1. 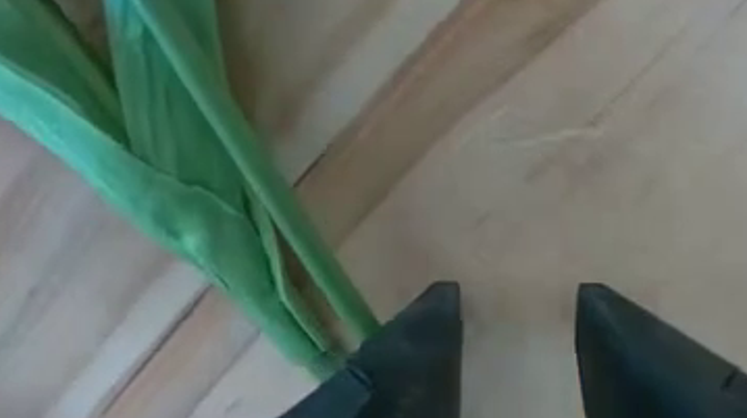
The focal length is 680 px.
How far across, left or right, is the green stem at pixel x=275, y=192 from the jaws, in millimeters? 39 mm to the left
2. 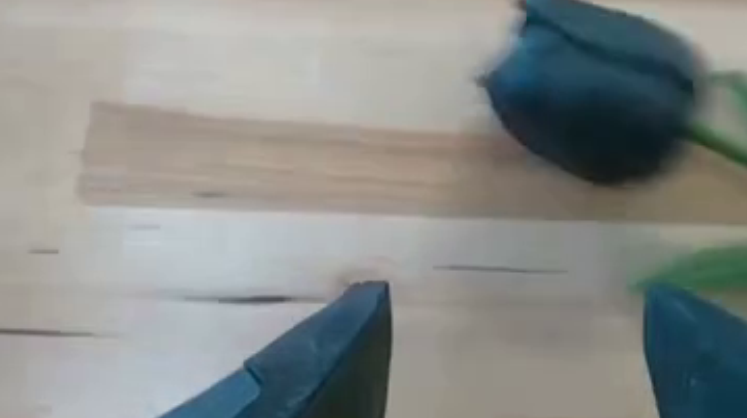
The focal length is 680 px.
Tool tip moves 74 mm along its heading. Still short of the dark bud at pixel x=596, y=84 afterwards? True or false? false
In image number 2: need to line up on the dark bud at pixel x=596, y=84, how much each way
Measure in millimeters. 18 mm to the right and 30 mm up
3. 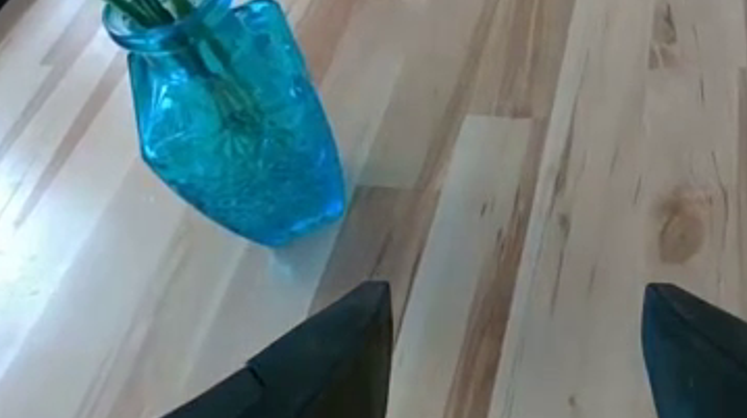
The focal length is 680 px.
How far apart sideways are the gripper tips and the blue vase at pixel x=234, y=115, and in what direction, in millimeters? 96 mm to the left
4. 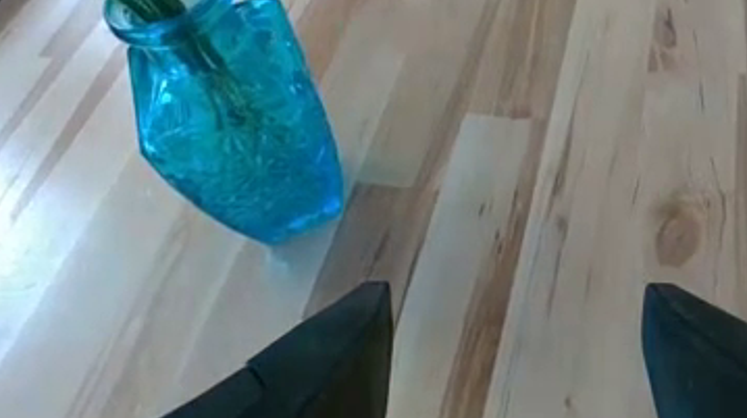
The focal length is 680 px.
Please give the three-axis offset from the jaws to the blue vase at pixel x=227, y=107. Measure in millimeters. 98 mm to the left, 3 mm up and 149 mm forward
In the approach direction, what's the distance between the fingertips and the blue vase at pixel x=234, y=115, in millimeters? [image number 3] about 150 mm
